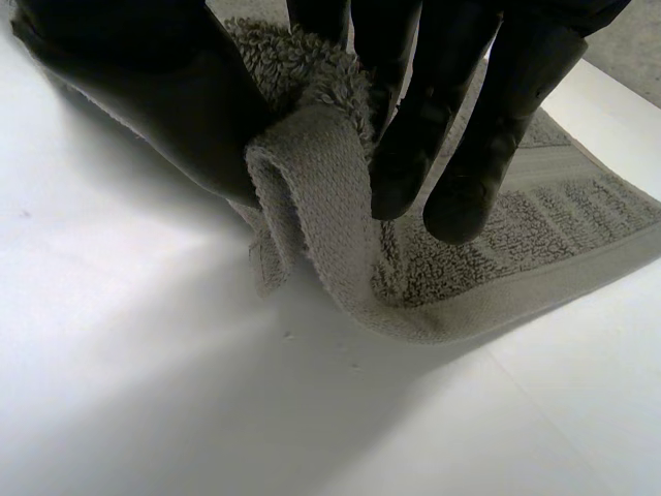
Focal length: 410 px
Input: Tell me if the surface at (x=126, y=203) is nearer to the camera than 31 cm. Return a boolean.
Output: True
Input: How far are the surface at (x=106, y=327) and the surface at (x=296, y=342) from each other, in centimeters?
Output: 6.0 cm.
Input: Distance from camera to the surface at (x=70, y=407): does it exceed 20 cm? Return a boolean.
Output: False
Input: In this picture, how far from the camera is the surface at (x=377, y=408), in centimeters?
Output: 13.4 cm.
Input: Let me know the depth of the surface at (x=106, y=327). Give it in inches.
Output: 4.9 in.
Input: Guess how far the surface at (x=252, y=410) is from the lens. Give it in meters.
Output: 0.122 m.
